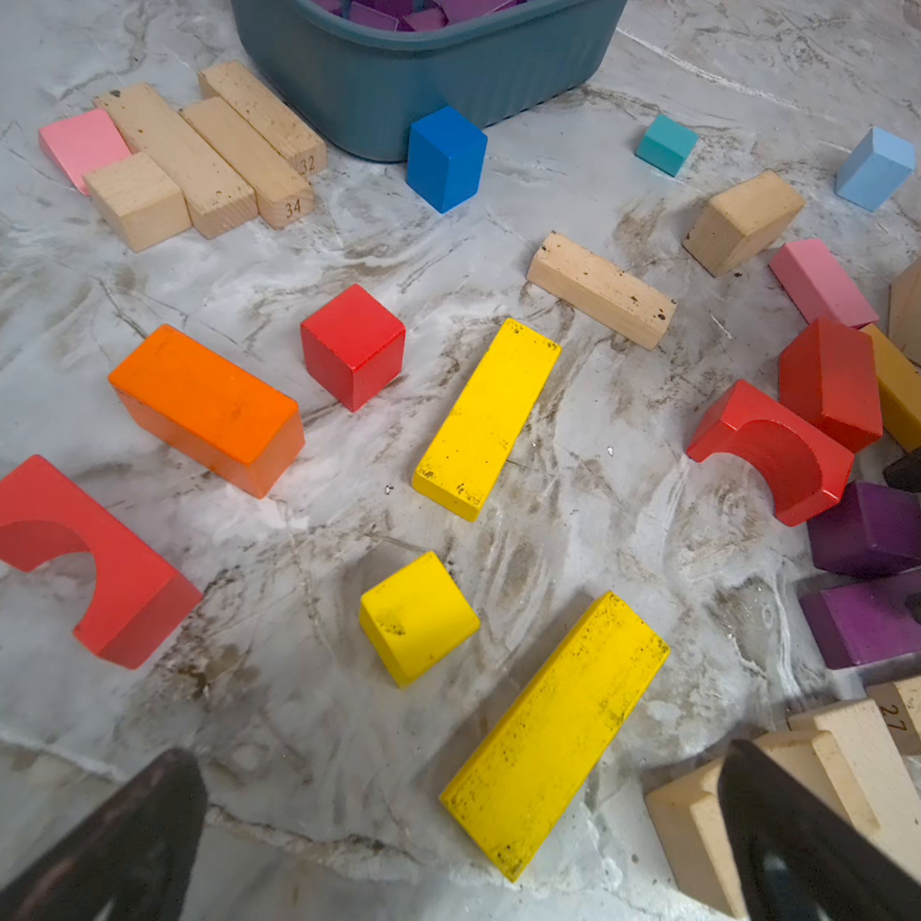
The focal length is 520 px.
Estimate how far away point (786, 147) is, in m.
0.37
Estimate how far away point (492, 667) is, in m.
0.18
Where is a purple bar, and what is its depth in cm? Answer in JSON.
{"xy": [862, 625], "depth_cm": 20.3}
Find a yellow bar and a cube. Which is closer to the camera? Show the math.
Yellow bar: pixel (513, 788), depth ≈ 15.6 cm
Cube: pixel (350, 334), depth ≈ 19.5 cm
Comparison: 15.6 < 19.5
Closer: yellow bar
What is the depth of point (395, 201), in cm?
27.0
